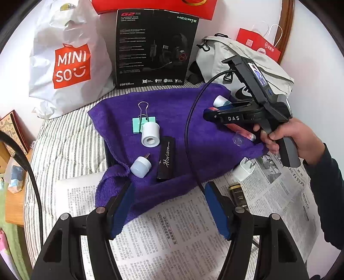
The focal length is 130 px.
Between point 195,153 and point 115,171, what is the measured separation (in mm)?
132

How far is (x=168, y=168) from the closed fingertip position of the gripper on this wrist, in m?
0.05

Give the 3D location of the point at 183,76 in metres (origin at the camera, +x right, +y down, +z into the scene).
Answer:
(0.043, -0.227, 0.366)

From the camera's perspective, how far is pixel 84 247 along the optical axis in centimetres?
10.7

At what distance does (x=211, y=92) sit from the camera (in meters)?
0.33

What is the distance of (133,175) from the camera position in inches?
6.99

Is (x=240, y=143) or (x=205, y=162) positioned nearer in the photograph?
(x=205, y=162)

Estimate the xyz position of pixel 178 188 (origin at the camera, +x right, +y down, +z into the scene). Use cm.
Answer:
(1.0, 4.8, 15.9)

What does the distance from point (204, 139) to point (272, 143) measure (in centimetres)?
13.5

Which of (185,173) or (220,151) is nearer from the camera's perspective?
(185,173)

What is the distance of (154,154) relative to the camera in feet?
0.68

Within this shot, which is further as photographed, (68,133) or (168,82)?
(168,82)

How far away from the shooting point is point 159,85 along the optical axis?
36.6cm

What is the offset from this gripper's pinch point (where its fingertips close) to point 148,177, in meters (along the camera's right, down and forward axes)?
(-0.031, 0.005, 0.050)

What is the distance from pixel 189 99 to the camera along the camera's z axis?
1.021ft

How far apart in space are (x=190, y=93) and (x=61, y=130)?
320 mm

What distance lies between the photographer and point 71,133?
21.7 cm

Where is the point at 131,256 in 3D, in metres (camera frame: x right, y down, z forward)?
(-0.047, 0.129, 0.116)

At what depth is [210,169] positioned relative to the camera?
166mm

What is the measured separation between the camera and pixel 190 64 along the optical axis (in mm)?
423

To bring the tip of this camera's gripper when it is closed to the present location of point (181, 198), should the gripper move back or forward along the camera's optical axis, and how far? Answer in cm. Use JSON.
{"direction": "forward", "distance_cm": 4.4}

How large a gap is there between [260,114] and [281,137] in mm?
62

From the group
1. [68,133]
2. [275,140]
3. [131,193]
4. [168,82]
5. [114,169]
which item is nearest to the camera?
[131,193]

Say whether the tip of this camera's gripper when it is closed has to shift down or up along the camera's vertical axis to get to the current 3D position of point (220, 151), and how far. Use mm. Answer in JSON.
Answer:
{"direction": "up", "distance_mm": 32}

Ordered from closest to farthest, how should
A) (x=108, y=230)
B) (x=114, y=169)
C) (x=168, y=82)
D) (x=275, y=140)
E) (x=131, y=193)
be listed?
(x=108, y=230), (x=131, y=193), (x=114, y=169), (x=275, y=140), (x=168, y=82)

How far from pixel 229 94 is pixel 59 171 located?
437 mm

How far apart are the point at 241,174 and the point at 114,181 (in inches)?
7.46
